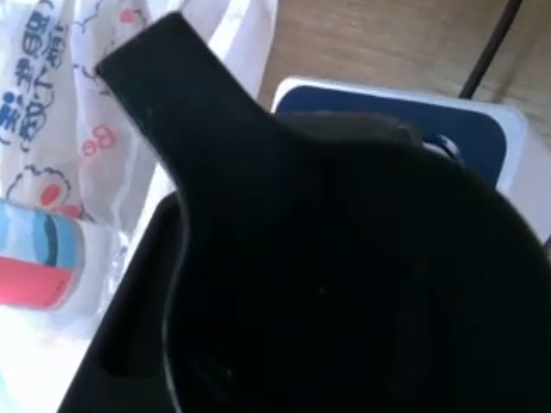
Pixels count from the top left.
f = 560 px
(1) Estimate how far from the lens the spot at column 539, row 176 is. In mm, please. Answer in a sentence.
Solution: The distance from the camera to the spot at column 539, row 176 is 179 mm.
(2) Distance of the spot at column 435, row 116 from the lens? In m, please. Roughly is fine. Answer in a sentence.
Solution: The range from the camera to the spot at column 435, row 116 is 0.18 m.
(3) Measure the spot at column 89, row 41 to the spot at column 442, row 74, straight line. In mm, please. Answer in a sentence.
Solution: The estimated distance from the spot at column 442, row 74 to the spot at column 89, row 41 is 252 mm.
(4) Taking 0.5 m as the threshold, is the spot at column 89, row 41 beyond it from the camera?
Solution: No
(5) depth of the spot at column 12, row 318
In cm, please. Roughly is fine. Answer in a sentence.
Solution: The distance between the lens and the spot at column 12, row 318 is 29 cm.
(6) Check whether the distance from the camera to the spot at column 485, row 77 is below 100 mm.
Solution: No
